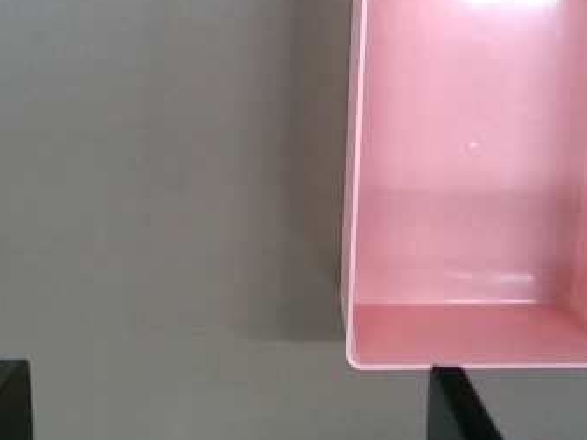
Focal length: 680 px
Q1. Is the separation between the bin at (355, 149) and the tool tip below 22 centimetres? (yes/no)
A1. no

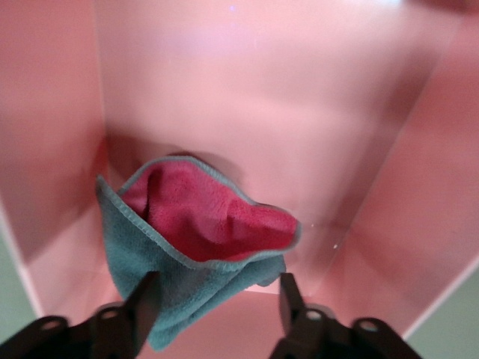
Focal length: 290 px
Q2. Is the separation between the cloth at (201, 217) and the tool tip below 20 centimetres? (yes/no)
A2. yes

